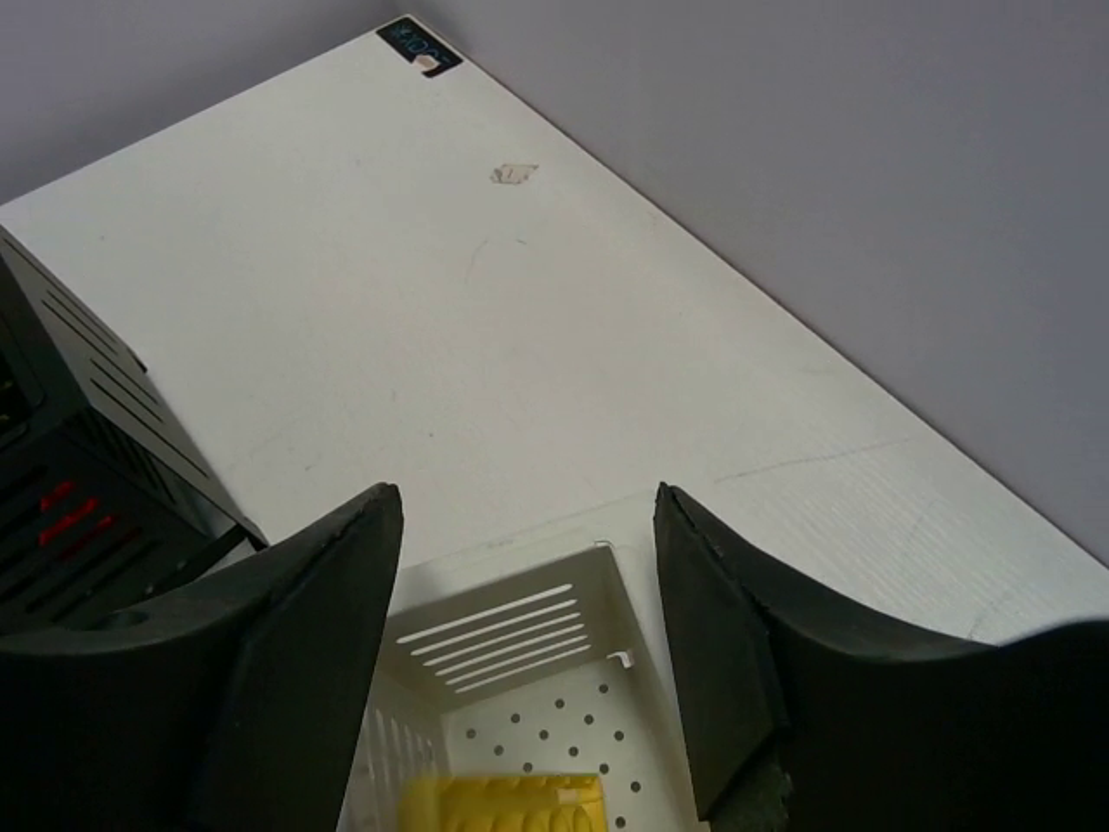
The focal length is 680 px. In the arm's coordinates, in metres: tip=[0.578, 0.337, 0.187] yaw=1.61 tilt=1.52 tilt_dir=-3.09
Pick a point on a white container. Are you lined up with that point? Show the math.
White container: pixel (525, 659)
Going straight down, the gripper lands at: (545, 565)
Error right in the picture ≈ -0.016 m
Error up in the picture ≈ -0.003 m
Picture right, in the arm's axes = (cos(yaw), sin(yaw)) = (cos(1.61), sin(1.61)) = (-0.039, 0.999)
Picture up, in the arm's axes = (-sin(yaw), cos(yaw)) = (-0.999, -0.039)
Move = error right × picture right + error up × picture up = -0.016 × (-0.039, 0.999) + (-0.003) × (-0.999, -0.039) = (0.004, -0.016) m
New position = tip + move = (0.578, 0.337) + (0.004, -0.016) = (0.582, 0.321) m
Distance to move = √(0.004² + (-0.016)²) = 0.016 m
Lined up (within 0.02 m)? 0.016 < 0.02, so yes
